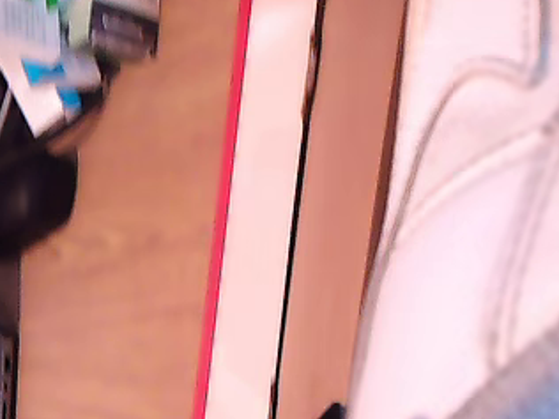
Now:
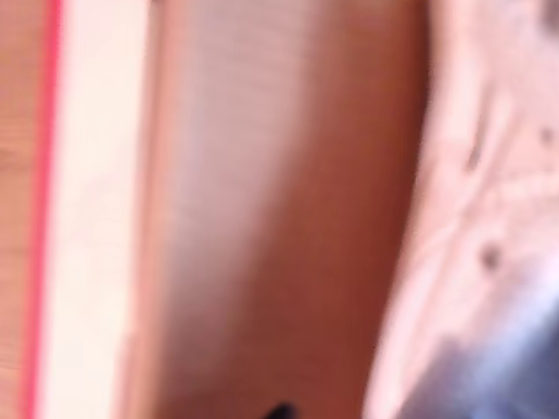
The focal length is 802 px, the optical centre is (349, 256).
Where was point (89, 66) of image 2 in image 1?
[253, 168]
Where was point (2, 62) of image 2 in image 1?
[158, 162]
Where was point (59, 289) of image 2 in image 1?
[221, 339]
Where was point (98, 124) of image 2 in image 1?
[257, 212]
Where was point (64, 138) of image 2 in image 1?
[232, 222]
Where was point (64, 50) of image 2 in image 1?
[236, 156]
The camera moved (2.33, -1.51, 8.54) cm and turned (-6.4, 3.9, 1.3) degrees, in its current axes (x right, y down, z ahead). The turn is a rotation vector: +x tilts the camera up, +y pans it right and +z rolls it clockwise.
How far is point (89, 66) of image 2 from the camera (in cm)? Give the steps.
Match in image 1: (253, 168)
Lens distortion: small
Without the rotation = (253, 168) rotated by (6.4, -3.9, -1.3) degrees = (192, 77)
Disparity in x = 192 - 89 = 103 px
Pixels from centre = 192 - 349 = -157 px
Depth = (focal length * move right - pixels from centre * move ahead) / disparity = (802 * 2.33 - (-157) * 8.54) / 103 = (1868.66 - (-1340.78)) / 103 = 3209.44 / 103 = 31.2 cm
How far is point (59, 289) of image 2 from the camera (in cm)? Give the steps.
Match in image 1: (221, 339)
Lens distortion: small
Without the rotation = (221, 339) rotated by (6.4, -3.9, -1.3) degrees = (166, 253)
Disparity in x = 166 - 59 = 107 px
Pixels from centre = 166 - 349 = -183 px
Depth = (focal length * move right - pixels from centre * move ahead) / disparity = (802 * 2.33 - (-183) * 8.54) / 107 = (1868.66 - (-1562.82)) / 107 = 3431.48 / 107 = 32.1 cm
